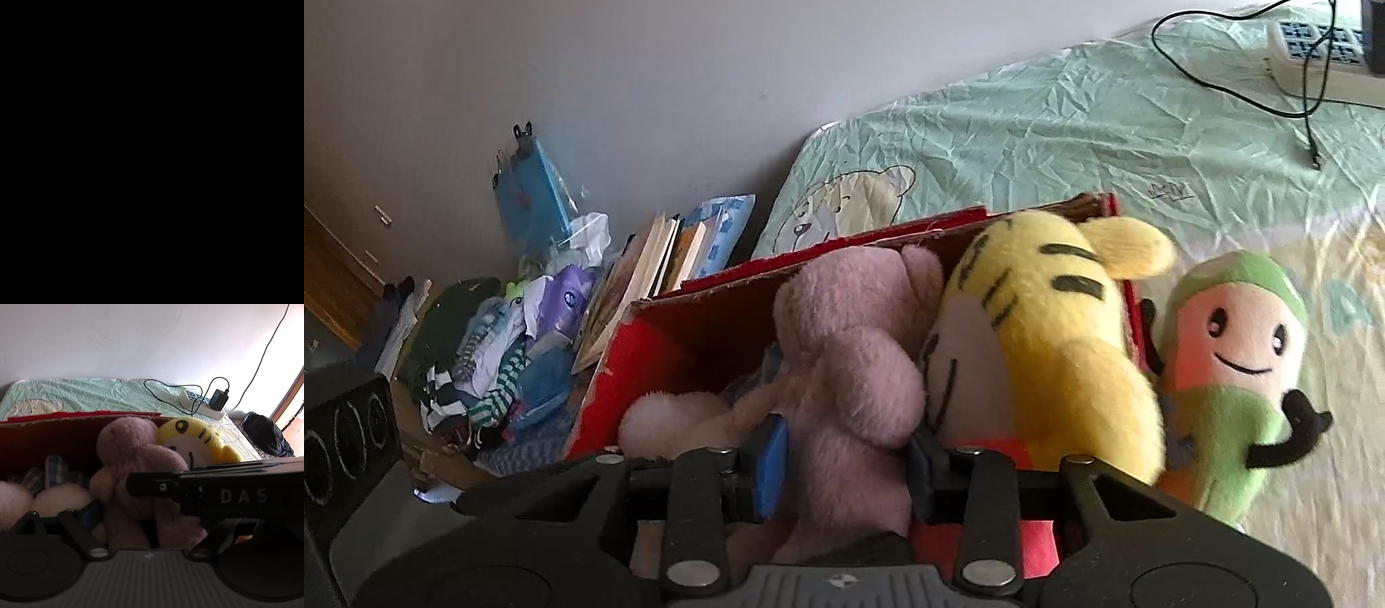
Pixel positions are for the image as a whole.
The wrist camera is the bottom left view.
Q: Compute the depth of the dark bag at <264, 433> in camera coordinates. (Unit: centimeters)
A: Roughly 83.2 centimeters.
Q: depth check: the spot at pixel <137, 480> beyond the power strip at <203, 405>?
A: No.
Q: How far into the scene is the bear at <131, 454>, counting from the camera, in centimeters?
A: Roughly 15.2 centimeters.
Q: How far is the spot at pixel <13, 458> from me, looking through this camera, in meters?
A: Roughly 0.162 meters.
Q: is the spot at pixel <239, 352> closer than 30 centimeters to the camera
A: No.
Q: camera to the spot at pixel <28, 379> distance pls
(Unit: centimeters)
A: Roughly 40.6 centimeters.
